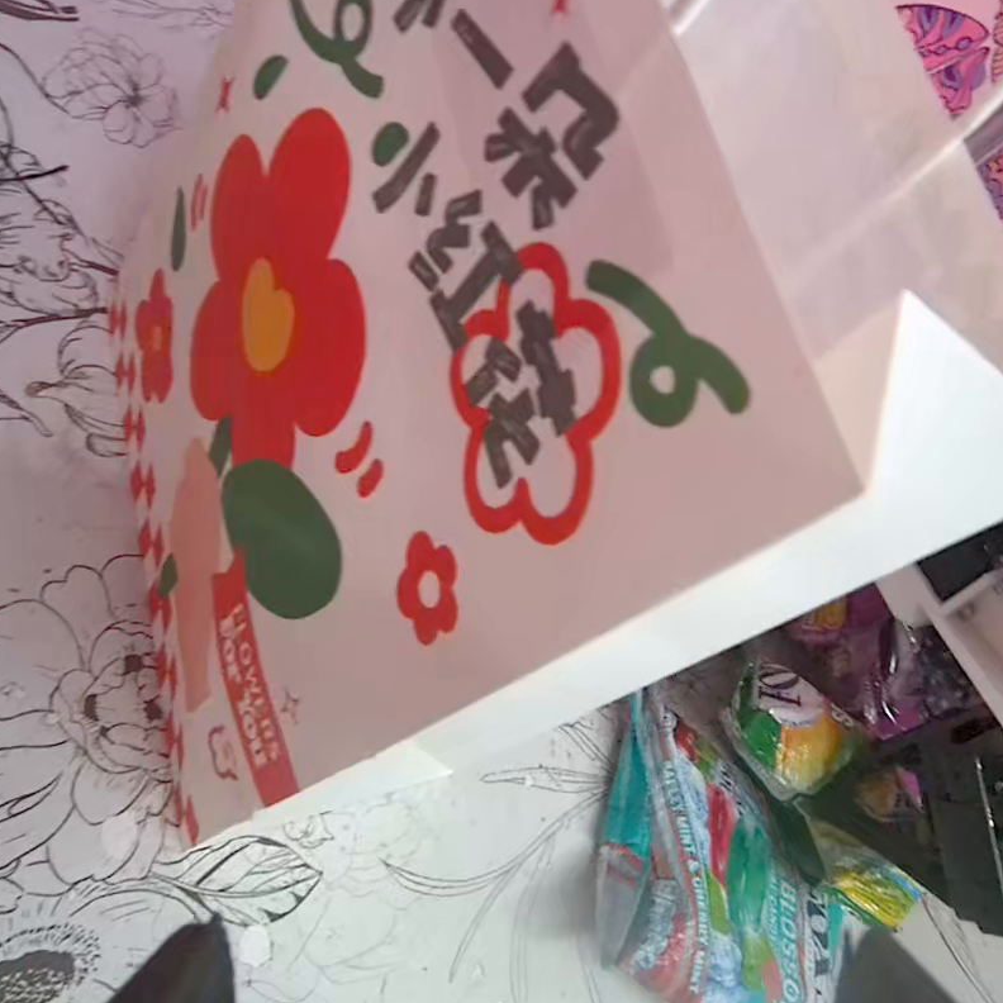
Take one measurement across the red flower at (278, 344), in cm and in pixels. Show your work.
Physical size ≈ 8.0 cm
Opposite edges: (278, 145), (278, 461)
Apparent size = 461 - 145 = 316 px
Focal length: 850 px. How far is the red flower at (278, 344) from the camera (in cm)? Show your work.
Distance from the camera = focal length × physical size / apparent size = 850 × 8.0 / 316 = 21.5 cm
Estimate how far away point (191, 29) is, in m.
0.435
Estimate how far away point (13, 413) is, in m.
0.311
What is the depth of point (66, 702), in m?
0.284
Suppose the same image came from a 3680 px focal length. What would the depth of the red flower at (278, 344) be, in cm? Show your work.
Distance from the camera = focal length × physical size / apparent size = 3680 × 8.0 / 316 = 93.2 cm
